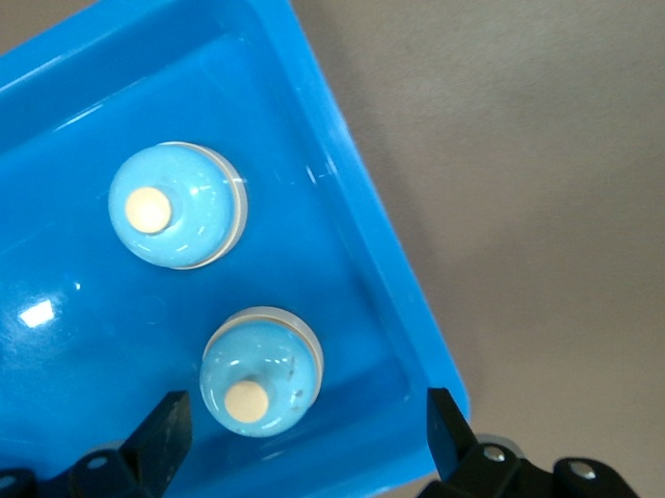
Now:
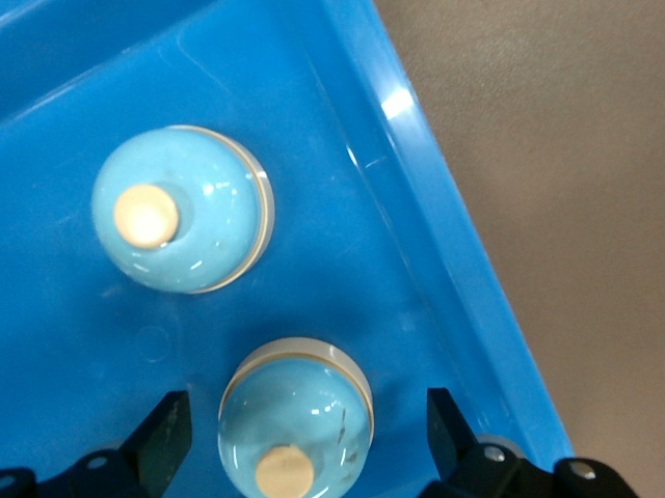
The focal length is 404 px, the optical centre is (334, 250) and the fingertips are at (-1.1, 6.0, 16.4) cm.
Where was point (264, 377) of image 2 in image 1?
[237, 333]
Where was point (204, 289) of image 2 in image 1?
[191, 266]
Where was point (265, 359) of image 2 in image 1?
[238, 321]
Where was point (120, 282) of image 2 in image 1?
[130, 257]
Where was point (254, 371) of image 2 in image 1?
[230, 329]
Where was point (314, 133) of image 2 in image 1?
[278, 149]
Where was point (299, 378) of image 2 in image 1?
[263, 334]
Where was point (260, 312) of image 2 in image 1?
[236, 286]
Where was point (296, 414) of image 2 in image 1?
[258, 360]
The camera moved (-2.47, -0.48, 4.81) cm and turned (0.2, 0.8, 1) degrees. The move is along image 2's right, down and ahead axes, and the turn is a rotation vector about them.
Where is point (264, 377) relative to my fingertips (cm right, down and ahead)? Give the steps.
Match in image 1: (237, 333)
Lens distortion: small
With the camera's turn undone = (237, 333) rotated by (-0.2, -0.8, -1) degrees = (232, 336)
Parallax in y = 336 − 377 = -41 px
Pixels from centre = 336 − 250 = 86 px
Depth = (focal length × move down − pixels from centre × move ahead) ÷ parallax = (404 × (-0.48) − 86 × 4.81) ÷ (-41) = (-193.92 − 413.66) ÷ (-41) = -607.58 ÷ (-41) = 14.8 cm
Right of the camera = (x − centre x) × depth ÷ focal length = (264 − 334) × 14.8 ÷ 404 = -2.6 cm
Down from the camera = (y − centre y) × depth ÷ focal length = (377 − 250) × 14.8 ÷ 404 = 4.7 cm
From the fingertips = (right, down, depth) − fingertips = (-2.6, 4.7, 14.8) − (-1.1, 6.0, 16.4) = (-1.5, -1.3, -1.6) cm
Is that point where the fingertips would close? maybe
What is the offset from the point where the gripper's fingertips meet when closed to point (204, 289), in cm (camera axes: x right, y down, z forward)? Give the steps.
Match in image 1: (191, 266)
Lens distortion: small
With the camera's turn undone = (191, 266) rotated by (-0.2, -0.8, -1) degrees = (185, 270)
Parallax in x = 185 − 204 = -19 px
Pixels from centre = 185 − 334 = -149 px
Depth = (focal length × move right − pixels from centre × move ahead) ÷ parallax = (404 × (-2.47) − (-149) × 4.81) ÷ (-19) = (-997.88 − (-716.69)) ÷ (-19) = -281.19 ÷ (-19) = 14.8 cm
Right of the camera = (x − centre x) × depth ÷ focal length = (204 − 334) × 14.8 ÷ 404 = -4.8 cm
Down from the camera = (y − centre y) × depth ÷ focal length = (289 − 250) × 14.8 ÷ 404 = 1.4 cm
From the fingertips = (right, down, depth) − fingertips = (-4.8, 1.4, 14.8) − (-1.1, 6.0, 16.4) = (-3.7, -4.6, -1.6) cm
Is that point where the fingertips would close? no
